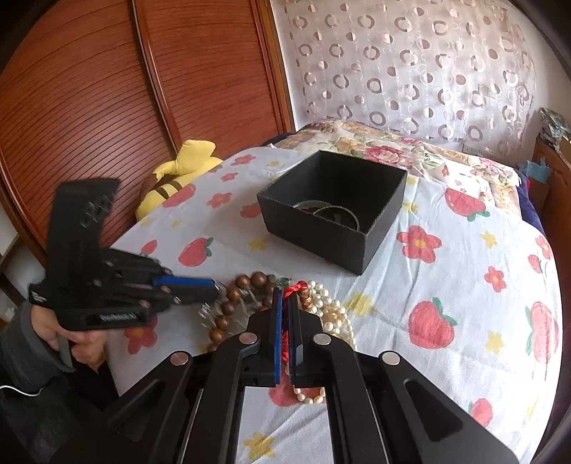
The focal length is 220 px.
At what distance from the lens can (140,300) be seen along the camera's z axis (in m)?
0.135

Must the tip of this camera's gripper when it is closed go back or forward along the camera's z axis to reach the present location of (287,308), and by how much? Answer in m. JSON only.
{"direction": "back", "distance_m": 0.023}

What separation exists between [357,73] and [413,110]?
0.588 meters

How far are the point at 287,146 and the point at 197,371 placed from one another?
113.6cm

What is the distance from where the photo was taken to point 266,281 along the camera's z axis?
0.204 metres

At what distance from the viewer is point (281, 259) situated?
237 millimetres

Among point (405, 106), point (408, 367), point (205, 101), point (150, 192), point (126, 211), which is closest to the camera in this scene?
point (408, 367)

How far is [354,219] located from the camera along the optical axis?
233 millimetres

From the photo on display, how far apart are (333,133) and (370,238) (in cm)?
115.1

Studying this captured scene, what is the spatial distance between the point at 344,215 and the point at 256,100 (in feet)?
3.670

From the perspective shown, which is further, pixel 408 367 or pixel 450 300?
pixel 450 300

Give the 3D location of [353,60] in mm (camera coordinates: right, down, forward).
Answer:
(605, -1581, 1374)

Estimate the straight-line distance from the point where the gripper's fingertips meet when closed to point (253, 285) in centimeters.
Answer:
8.0

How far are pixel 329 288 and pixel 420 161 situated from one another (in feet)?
3.269

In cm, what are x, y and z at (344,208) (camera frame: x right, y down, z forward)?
(6.8, -3.6, 24.3)

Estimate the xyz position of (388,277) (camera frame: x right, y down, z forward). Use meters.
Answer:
(0.101, 0.036, 0.195)

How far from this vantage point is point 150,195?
59.3 cm

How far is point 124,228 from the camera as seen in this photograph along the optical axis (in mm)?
728

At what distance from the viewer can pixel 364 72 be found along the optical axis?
1407 millimetres

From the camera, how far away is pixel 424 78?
1137mm

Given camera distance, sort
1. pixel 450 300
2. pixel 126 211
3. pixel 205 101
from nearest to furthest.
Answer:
1. pixel 450 300
2. pixel 126 211
3. pixel 205 101

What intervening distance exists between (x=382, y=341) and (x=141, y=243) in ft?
1.185

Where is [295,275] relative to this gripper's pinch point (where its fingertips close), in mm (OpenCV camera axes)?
(10, -2, 89)

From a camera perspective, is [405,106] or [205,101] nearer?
[205,101]

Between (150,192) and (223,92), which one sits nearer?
(150,192)

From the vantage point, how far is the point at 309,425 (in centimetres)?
11.7

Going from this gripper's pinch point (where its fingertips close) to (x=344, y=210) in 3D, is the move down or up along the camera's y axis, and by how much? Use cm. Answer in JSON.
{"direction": "up", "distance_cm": 7.1}
